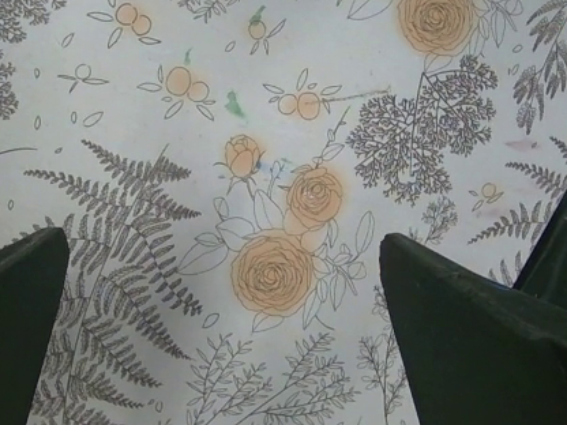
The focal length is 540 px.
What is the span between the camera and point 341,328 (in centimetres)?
26.5

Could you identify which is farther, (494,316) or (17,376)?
(17,376)

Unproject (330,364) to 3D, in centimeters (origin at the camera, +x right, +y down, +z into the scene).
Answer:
(2.2, 7.3, 26.6)

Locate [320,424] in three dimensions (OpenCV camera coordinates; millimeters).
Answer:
(17, 102, 268)

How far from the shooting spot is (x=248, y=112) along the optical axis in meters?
0.242

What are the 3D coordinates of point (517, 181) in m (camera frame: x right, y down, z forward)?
(0.117, -0.016, 0.281)

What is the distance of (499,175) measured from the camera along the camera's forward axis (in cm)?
27.8

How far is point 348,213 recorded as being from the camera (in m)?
0.260

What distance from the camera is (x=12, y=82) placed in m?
0.214

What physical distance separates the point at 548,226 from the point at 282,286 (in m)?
0.145

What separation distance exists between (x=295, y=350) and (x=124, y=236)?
0.097m

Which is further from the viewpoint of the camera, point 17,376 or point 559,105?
point 559,105

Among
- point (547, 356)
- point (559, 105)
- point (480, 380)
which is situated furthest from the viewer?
point (559, 105)

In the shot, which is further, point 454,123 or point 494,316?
point 454,123

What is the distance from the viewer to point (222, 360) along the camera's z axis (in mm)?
252

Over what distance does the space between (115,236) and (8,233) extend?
0.046 meters

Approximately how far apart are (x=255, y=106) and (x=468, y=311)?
0.524 feet

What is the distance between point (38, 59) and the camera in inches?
8.49

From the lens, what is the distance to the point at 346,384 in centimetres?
27.0

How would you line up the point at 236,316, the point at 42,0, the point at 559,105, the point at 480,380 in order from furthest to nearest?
the point at 559,105, the point at 236,316, the point at 42,0, the point at 480,380

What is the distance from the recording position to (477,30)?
0.266 meters

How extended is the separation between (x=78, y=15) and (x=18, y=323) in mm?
153

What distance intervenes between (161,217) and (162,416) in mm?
93
